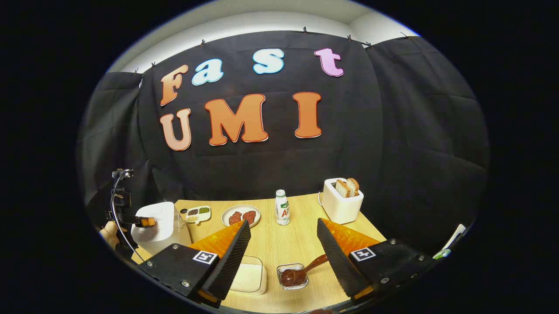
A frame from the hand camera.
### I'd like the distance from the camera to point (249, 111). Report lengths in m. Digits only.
0.738

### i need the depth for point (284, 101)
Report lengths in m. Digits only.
0.730

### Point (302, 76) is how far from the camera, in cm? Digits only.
68.1

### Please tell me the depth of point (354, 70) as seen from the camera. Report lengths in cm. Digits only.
65.3

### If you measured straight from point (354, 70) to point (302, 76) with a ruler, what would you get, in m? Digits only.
0.395

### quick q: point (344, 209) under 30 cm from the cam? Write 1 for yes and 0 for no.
0

